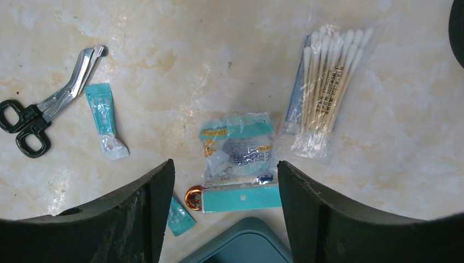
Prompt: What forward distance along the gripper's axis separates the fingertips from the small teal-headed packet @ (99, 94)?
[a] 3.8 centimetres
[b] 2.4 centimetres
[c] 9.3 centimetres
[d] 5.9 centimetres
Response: [c] 9.3 centimetres

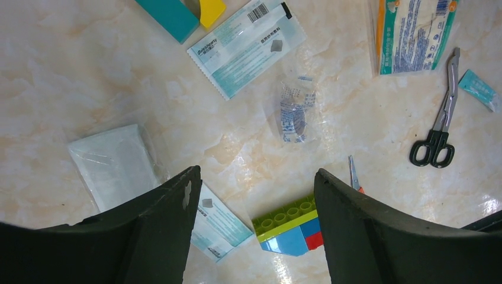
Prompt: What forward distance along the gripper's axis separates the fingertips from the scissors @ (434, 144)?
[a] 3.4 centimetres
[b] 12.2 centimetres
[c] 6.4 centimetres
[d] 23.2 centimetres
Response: [b] 12.2 centimetres

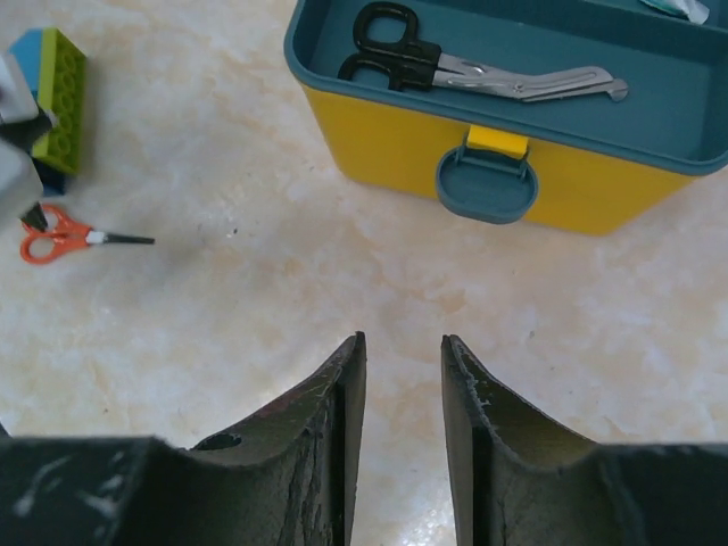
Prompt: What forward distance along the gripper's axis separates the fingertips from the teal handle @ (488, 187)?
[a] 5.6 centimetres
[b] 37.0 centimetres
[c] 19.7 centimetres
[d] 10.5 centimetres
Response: [d] 10.5 centimetres

